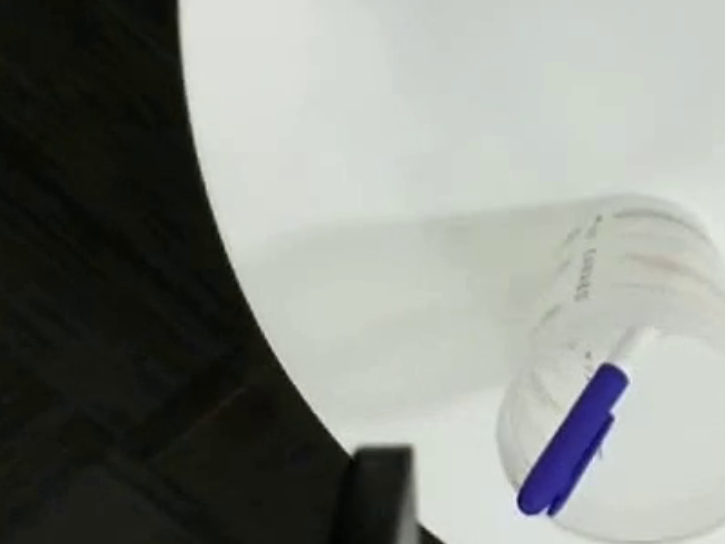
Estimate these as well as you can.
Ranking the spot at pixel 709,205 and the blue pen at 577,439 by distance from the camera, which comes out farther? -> The farther one is the spot at pixel 709,205.
